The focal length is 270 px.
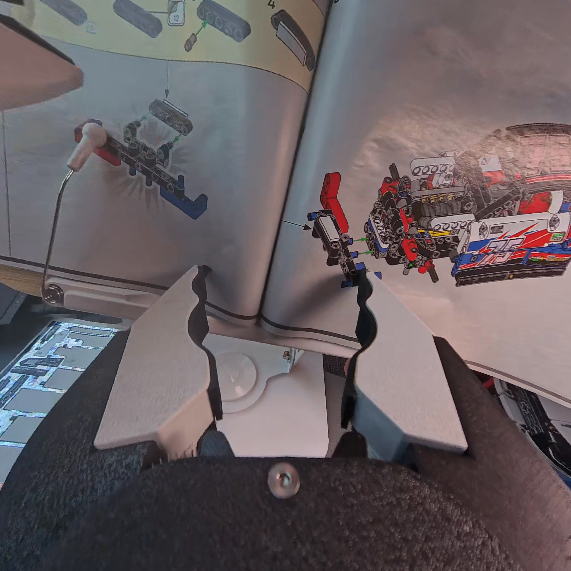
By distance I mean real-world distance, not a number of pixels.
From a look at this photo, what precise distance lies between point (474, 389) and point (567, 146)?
0.495ft

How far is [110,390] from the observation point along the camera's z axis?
6.9 centimetres

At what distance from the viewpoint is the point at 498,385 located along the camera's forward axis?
226mm

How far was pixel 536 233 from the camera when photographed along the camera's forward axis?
0.477ft

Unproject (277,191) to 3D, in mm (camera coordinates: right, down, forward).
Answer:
(-4, -48, 138)

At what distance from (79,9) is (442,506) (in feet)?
0.719

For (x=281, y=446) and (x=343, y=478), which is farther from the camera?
(x=281, y=446)

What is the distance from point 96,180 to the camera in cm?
14.5

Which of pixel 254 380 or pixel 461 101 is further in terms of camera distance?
pixel 254 380

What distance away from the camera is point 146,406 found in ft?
0.215

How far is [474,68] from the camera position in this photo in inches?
5.02

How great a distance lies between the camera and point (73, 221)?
0.151m

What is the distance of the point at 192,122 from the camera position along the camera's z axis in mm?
133

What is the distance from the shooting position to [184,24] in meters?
0.122

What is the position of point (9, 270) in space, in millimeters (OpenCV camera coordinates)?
(-165, -9, 162)

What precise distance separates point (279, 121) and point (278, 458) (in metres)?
0.136

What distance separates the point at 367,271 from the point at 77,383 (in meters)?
0.113

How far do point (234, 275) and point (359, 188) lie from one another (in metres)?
0.079

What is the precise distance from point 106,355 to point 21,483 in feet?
0.109

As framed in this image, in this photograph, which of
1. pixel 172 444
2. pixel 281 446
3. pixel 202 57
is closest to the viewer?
pixel 172 444

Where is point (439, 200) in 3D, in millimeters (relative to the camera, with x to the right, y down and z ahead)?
(79, -43, 140)

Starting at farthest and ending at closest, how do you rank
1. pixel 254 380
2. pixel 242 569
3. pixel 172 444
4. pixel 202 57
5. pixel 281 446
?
pixel 254 380 > pixel 281 446 > pixel 202 57 > pixel 172 444 > pixel 242 569
